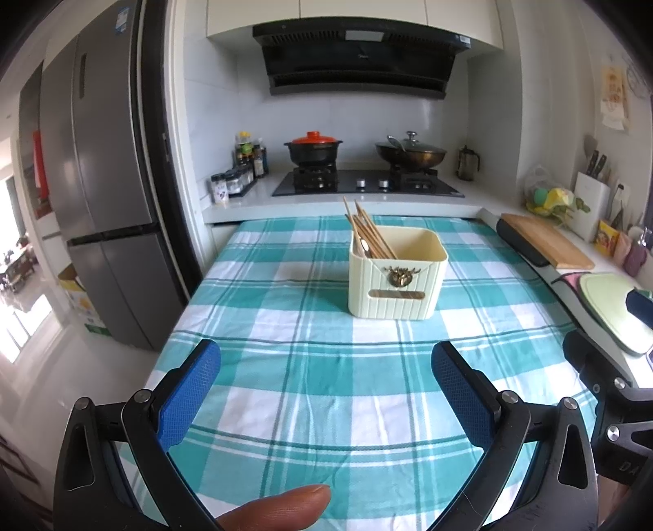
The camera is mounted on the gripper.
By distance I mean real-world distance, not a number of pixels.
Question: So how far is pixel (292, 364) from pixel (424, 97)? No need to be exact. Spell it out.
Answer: one hundred thirty-eight centimetres

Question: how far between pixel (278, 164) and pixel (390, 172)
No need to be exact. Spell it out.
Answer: sixty centimetres

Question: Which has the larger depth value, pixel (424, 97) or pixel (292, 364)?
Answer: pixel (424, 97)

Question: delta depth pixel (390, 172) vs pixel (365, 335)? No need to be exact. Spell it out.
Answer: sixty-eight centimetres

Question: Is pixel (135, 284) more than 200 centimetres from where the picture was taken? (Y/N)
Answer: N

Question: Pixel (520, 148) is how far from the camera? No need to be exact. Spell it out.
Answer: seventy-one centimetres

